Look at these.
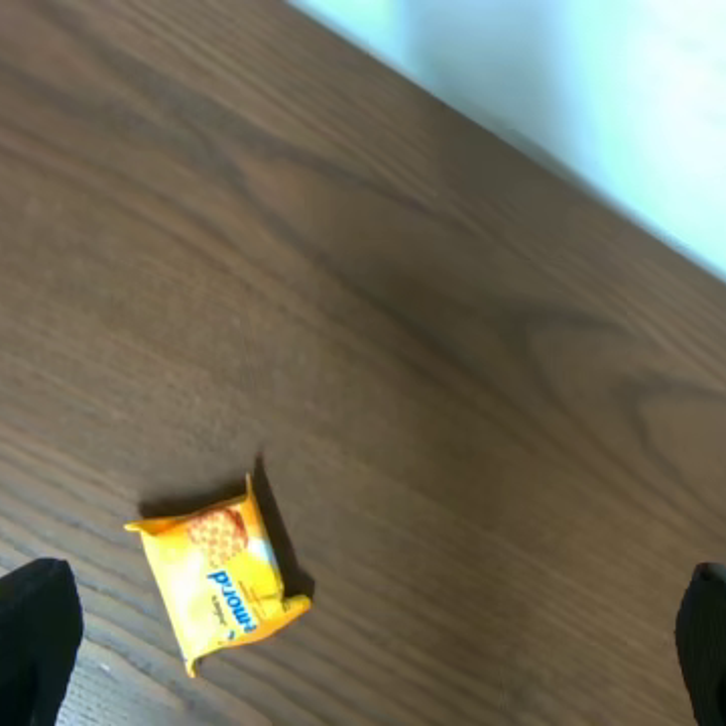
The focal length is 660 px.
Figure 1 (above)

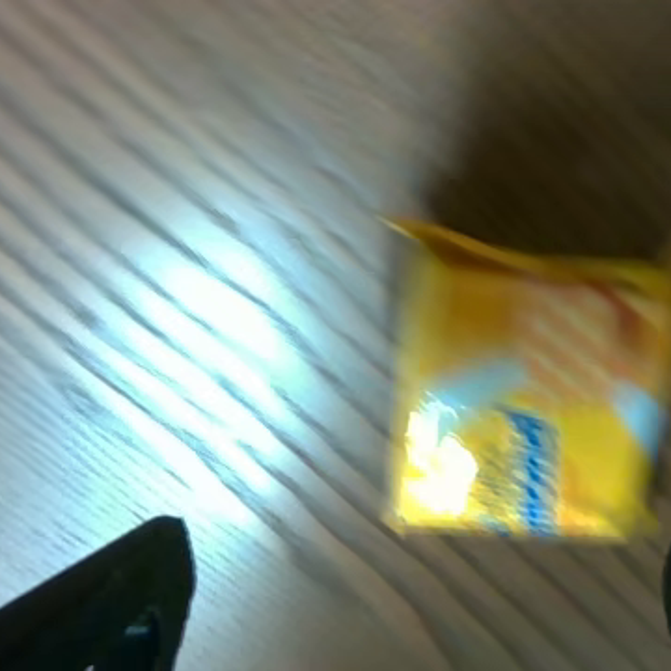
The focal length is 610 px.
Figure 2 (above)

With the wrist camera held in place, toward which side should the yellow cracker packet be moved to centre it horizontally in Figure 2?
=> Left.
